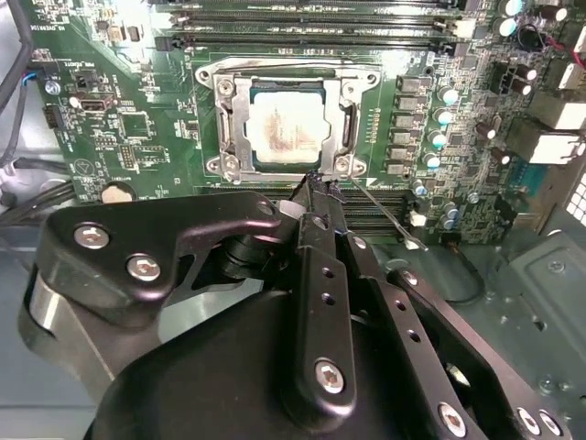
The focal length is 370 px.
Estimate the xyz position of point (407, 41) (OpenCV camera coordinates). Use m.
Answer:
(0.062, -0.094, 0.192)

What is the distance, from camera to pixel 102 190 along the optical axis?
238 millimetres

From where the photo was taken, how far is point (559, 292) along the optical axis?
0.189 m

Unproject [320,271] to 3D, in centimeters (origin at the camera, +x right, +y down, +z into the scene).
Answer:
(0.7, 1.3, 9.0)

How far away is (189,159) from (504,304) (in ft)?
0.703

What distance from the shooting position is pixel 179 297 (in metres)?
0.093

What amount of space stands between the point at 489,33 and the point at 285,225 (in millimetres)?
164

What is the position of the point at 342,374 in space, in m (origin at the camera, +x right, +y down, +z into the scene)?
(0.009, 0.028, 0.064)

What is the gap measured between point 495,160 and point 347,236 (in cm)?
16.1

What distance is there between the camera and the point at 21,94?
17.7 centimetres

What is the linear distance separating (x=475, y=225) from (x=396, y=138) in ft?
0.326

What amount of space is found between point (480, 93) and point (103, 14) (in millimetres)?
210

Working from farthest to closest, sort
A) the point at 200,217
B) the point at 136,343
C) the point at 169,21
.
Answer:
the point at 169,21
the point at 200,217
the point at 136,343

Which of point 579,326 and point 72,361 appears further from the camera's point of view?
point 579,326

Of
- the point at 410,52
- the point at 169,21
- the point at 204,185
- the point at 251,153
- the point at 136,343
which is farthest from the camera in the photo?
the point at 204,185

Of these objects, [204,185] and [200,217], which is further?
[204,185]

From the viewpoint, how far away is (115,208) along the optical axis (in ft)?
0.261

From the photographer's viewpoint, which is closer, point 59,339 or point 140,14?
point 59,339

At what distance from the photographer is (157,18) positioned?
0.171 meters

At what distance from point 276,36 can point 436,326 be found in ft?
0.528

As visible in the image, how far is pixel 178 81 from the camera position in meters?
0.204

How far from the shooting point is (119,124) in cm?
21.8

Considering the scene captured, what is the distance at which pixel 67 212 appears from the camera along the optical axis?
71mm
